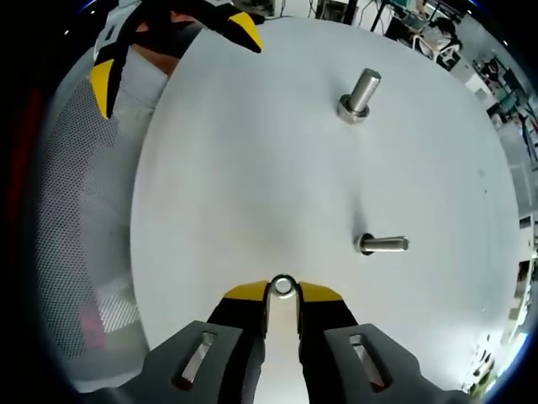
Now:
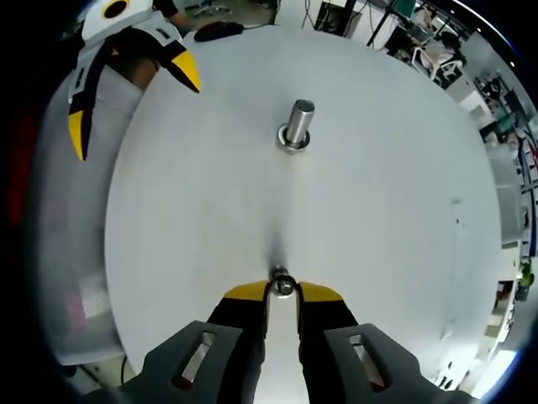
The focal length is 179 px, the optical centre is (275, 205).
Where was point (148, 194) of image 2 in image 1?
[195, 170]
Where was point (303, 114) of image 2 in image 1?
[372, 80]
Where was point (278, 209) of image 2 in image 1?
[353, 176]
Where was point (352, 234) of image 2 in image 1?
[416, 199]
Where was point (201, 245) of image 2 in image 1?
[274, 220]
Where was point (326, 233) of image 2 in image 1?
[397, 198]
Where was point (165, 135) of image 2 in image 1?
[209, 109]
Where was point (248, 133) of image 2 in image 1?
[306, 104]
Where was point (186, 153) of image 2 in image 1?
[240, 123]
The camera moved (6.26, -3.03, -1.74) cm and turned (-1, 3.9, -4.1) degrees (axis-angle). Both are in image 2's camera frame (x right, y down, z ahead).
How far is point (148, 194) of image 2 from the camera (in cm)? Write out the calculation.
Match in image 1: (195, 170)
Lens distortion: too large to triangulate
Depth by eye ≈ 17.0 cm
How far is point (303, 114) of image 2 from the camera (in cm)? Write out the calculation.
Match in image 1: (372, 80)
Lens distortion: too large to triangulate
Depth by eye ≈ 13.4 cm
